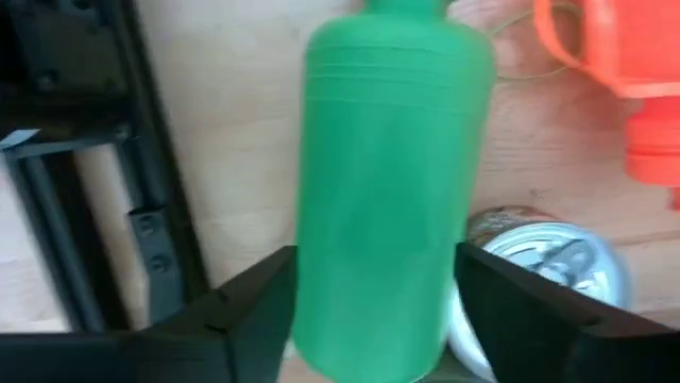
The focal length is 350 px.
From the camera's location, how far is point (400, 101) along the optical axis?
0.105 metres

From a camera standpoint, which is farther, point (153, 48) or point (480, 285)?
point (153, 48)

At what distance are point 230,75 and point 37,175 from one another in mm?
114

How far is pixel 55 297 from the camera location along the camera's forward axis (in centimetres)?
20.6

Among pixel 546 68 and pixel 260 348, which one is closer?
pixel 260 348

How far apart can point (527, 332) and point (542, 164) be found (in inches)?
5.47

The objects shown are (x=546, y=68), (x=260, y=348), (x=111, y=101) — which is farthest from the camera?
(x=546, y=68)

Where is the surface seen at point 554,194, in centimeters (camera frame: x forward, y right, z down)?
(18.6, 11.5, 0.0)

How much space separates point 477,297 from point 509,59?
13.1 centimetres

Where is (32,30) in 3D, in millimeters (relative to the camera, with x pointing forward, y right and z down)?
(97, -89, -47)

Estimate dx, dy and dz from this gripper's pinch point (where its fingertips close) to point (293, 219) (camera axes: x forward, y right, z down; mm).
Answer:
(85, -38, -5)

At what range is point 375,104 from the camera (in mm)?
106

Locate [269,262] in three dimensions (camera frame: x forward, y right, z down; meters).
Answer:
(0.090, -0.019, 0.018)

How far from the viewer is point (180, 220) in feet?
0.606

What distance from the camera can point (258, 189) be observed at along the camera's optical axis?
19.1cm

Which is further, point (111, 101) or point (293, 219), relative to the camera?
point (293, 219)

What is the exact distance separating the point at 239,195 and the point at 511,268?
14.8 cm

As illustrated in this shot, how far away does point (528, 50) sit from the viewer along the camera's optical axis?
167 millimetres

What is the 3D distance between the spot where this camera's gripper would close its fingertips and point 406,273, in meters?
0.021

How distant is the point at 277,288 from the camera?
0.275 feet

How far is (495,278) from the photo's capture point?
0.265 ft

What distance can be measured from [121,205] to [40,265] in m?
0.062

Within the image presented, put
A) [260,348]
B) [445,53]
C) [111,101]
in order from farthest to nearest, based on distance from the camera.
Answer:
[111,101] > [445,53] > [260,348]

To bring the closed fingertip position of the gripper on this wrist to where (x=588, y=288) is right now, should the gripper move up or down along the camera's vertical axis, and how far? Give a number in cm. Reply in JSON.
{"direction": "down", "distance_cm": 2.5}

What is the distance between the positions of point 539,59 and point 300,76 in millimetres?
119

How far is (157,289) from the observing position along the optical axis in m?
0.181

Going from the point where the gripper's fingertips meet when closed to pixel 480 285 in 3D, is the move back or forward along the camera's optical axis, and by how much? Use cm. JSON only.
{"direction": "back", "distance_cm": 2.2}
